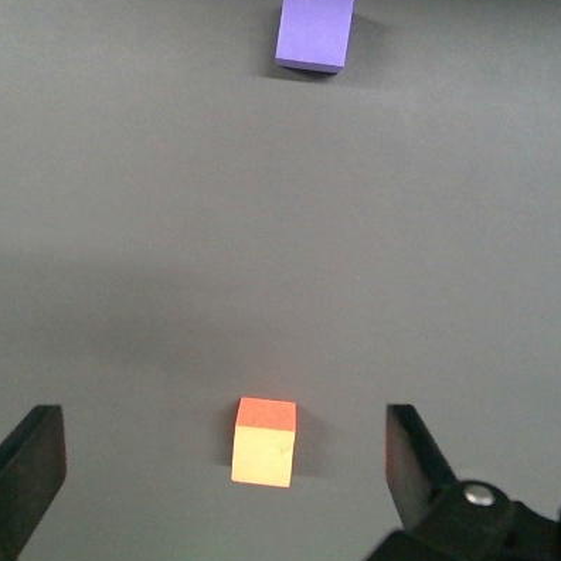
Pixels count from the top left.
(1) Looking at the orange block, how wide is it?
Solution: Approximately 62 mm.
